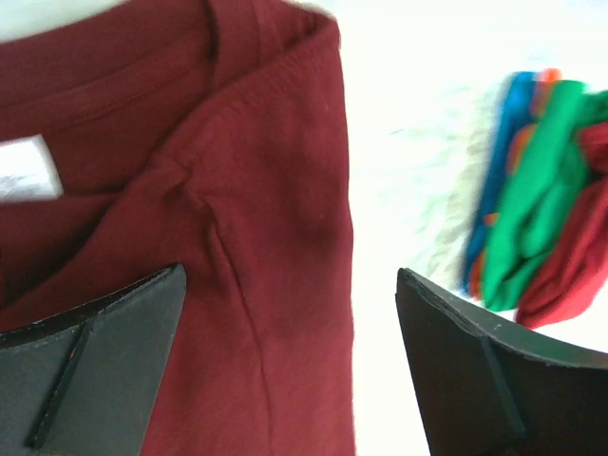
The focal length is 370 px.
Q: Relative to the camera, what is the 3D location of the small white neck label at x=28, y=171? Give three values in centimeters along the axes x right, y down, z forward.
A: (-8.0, -1.7, 10.8)
